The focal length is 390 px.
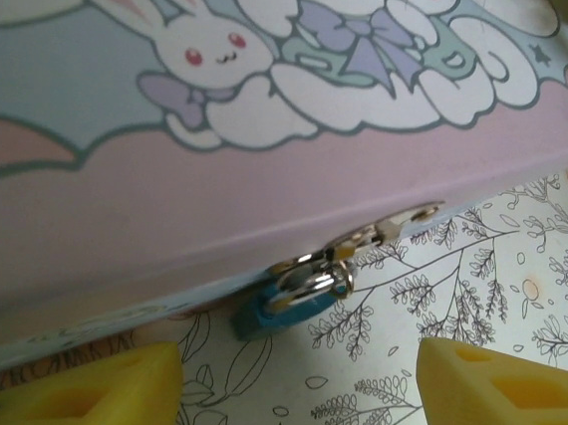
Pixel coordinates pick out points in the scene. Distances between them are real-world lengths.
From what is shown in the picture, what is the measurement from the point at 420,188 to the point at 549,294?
0.495 ft

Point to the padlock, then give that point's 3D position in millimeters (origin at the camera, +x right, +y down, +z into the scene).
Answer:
(270, 315), at (-3, 23, 89)

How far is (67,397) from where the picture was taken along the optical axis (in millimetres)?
72

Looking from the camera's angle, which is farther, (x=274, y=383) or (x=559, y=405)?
(x=274, y=383)

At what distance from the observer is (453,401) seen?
0.241 ft

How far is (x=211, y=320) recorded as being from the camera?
0.11 metres

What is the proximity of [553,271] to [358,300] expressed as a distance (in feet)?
0.34

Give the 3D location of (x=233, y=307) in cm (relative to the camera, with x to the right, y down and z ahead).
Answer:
(-1.4, 2.7, 11.1)

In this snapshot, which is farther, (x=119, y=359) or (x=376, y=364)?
(x=376, y=364)

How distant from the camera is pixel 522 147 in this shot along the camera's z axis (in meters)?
0.06

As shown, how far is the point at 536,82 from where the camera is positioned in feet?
0.24

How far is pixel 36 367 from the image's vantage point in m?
0.09

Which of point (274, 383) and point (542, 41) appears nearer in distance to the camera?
point (542, 41)

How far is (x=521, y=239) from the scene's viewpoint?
16.9 centimetres

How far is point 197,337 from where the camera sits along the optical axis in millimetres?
104

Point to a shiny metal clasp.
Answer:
(389, 229)

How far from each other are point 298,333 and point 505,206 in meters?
0.12

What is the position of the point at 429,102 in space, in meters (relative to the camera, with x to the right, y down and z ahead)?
(0.022, -0.017, 0.059)
